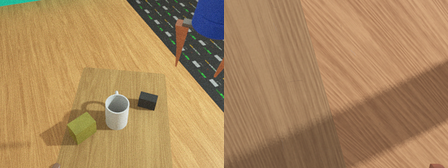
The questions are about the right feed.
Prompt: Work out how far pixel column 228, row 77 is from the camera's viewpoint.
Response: Roughly 37.6 cm from the viewpoint.

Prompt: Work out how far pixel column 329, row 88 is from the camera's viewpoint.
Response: Roughly 40.2 cm from the viewpoint.

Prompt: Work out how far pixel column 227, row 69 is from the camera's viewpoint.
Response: Roughly 37.2 cm from the viewpoint.

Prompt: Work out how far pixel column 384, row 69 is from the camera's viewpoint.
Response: Roughly 40.2 cm from the viewpoint.

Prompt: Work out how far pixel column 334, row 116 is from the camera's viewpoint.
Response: Roughly 42.0 cm from the viewpoint.

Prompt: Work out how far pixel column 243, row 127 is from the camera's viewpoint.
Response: Roughly 40.9 cm from the viewpoint.

